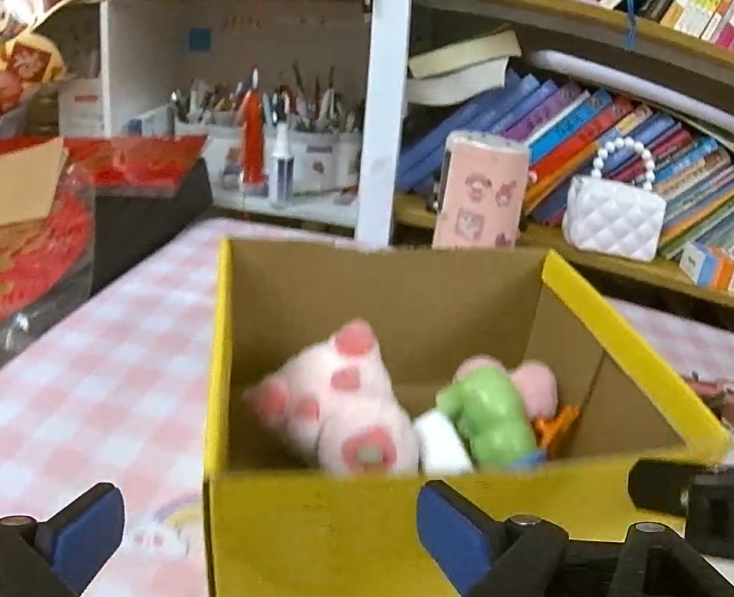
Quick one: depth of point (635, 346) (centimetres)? 30.1 cm
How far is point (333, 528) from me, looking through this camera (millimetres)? 193 mm
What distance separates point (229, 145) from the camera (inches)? 31.3 in
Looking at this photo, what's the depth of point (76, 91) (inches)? 30.3 in
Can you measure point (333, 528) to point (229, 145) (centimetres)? 70.1 cm
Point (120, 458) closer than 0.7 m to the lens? yes
